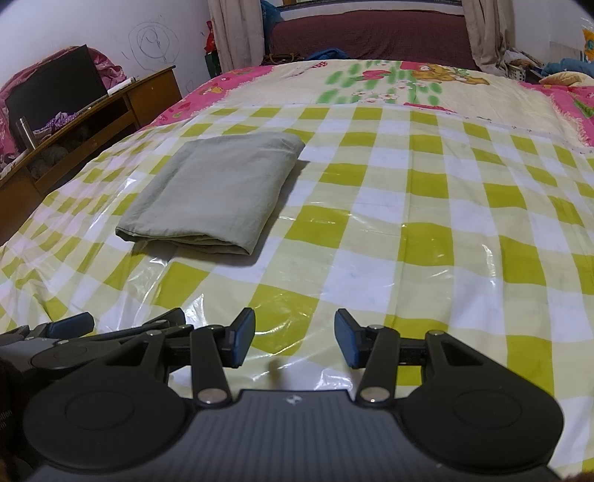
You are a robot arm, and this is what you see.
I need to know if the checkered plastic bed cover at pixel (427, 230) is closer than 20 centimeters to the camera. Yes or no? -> no
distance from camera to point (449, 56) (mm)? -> The depth is 1317 millimeters.
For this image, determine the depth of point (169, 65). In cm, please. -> Roughly 165.8 centimeters.
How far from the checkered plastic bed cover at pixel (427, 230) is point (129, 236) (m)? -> ~0.338 meters
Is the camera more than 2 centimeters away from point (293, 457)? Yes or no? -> yes
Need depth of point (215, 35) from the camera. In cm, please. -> The depth is 172.9 centimeters.
